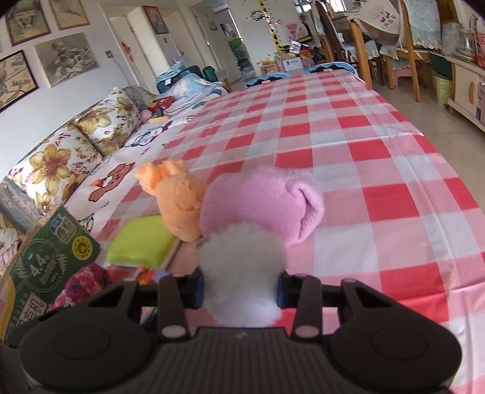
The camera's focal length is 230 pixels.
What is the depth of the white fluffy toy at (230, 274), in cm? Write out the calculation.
True span ≈ 3.8 cm
Edge pixels: (204, 276), (280, 273)
Span in pixels = sqrt((280 - 204)^2 + (276 - 273)^2) = 76 px
Depth = focal length * true span / span in pixels = 230 * 3.8 / 76 = 11.5 cm
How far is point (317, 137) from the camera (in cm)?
32.5
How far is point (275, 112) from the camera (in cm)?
47.5
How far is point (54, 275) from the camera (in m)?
0.227
